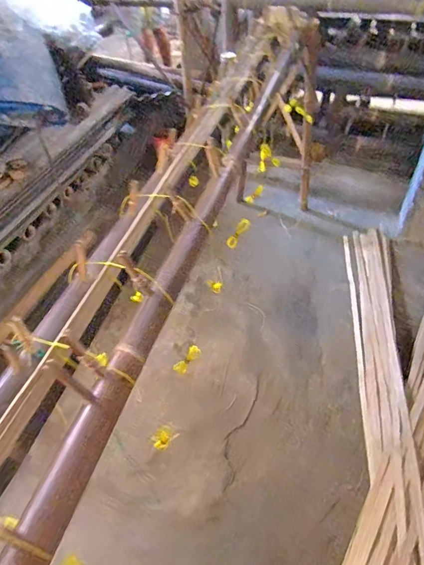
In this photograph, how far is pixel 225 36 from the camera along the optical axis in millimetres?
1863

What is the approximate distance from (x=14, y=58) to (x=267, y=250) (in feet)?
4.287

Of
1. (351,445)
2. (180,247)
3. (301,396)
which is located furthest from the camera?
(301,396)

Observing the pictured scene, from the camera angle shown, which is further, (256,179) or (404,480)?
(256,179)

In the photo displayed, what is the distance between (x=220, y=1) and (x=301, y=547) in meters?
2.336

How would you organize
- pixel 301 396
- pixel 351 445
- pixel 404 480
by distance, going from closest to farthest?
pixel 404 480 → pixel 351 445 → pixel 301 396

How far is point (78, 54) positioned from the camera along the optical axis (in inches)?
71.81

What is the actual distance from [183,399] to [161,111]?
1.637 m

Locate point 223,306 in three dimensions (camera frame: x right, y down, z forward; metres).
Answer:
(0.050, 0.108, 1.696)

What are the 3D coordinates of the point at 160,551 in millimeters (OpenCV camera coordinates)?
(-145, 758, 1068)

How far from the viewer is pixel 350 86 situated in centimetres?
196.3

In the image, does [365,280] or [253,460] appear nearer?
[253,460]

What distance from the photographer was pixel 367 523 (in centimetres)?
101.8

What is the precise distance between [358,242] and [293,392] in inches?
31.66

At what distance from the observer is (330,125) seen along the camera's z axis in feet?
6.637

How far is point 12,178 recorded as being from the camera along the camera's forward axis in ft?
4.970

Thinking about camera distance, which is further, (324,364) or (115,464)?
(324,364)

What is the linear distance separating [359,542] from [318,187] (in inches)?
61.61

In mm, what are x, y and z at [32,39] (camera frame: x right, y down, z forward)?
(-669, -904, 1413)

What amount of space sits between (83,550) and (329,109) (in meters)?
2.164

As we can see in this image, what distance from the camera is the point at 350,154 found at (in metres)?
1.981

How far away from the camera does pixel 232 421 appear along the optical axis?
1.343 m

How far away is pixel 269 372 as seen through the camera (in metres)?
1.408
